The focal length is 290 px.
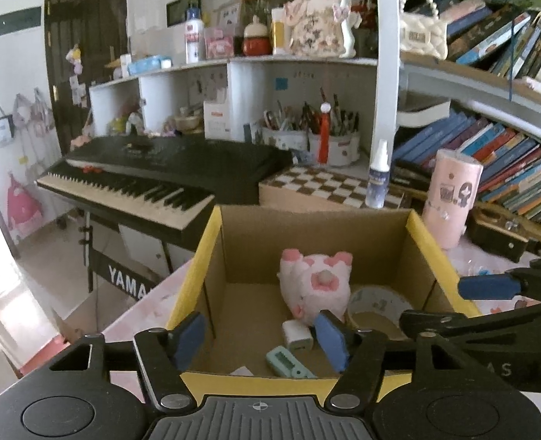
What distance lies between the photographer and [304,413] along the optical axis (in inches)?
2.08

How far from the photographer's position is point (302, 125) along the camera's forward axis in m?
0.81

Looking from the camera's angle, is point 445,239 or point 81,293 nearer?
point 445,239

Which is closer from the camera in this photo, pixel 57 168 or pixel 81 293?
pixel 57 168

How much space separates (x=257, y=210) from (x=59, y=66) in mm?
2231

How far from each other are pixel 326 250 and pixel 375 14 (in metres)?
0.54

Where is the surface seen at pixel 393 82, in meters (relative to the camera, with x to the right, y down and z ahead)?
(0.237, -0.270, 0.478)

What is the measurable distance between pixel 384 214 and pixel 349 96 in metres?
0.62

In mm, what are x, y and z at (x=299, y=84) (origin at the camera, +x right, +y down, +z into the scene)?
(97, -444, 866)

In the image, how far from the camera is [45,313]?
1225 mm

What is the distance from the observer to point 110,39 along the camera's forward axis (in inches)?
45.11

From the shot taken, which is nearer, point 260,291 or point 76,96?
point 260,291

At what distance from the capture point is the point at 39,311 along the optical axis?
122.6 cm

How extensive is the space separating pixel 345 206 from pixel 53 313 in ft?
3.53

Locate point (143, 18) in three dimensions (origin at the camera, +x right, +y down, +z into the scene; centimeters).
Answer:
(-56.5, -94.8, 99.6)

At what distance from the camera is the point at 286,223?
334 mm

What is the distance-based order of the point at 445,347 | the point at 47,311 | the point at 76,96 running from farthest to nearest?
the point at 76,96
the point at 47,311
the point at 445,347

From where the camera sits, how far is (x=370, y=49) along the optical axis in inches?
20.41

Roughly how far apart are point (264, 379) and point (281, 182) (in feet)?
1.52

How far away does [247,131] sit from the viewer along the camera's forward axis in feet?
2.72

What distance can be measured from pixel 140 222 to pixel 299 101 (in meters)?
0.63

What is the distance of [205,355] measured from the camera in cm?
26.3

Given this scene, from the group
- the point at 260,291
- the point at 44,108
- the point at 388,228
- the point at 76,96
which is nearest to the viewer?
the point at 388,228
